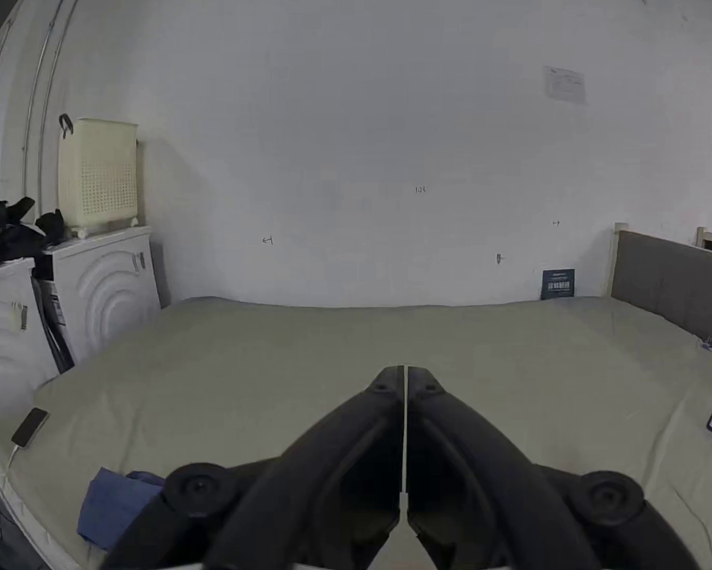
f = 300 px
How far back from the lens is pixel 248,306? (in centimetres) That's 122.5 cm.
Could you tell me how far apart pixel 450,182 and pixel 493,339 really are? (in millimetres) Somewhere around 621 mm.
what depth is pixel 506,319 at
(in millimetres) Maybe 973 mm.
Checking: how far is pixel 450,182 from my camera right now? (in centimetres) The depth is 106.3 cm.
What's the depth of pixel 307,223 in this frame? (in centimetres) It's 118.5 cm away.
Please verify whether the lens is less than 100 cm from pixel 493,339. Yes.
